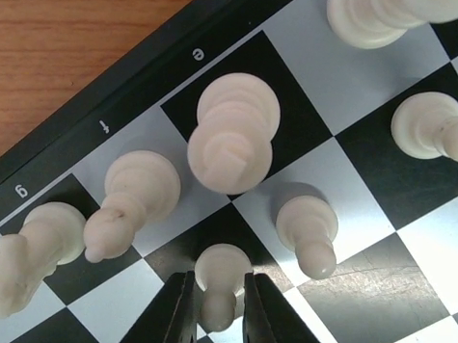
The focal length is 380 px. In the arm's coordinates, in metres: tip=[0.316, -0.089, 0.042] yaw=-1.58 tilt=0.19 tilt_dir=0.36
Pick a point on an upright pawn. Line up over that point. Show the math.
Upright pawn: pixel (222, 265)
Where the gripper would land: (221, 296)
Offset right in the picture ≈ 0.000 m
Offset up in the picture ≈ 0.006 m
Picture right, in the arm's axes = (cos(yaw), sin(yaw)) = (cos(-1.58), sin(-1.58)) = (-0.009, -1.000)
Picture up, in the arm's axes = (-sin(yaw), cos(yaw)) = (1.000, -0.009)
Move = offset right × picture right + offset up × picture up = 0.000 × (-0.009, -1.000) + 0.006 × (1.000, -0.009) = (0.006, 0.000) m
New position = tip + move = (0.316, -0.089) + (0.006, 0.000) = (0.322, -0.089) m
Distance to move = √(0.006² + 0.000²) = 0.006 m
Lined up before moving (within 0.02 m)? 0.006 < 0.02, so yes
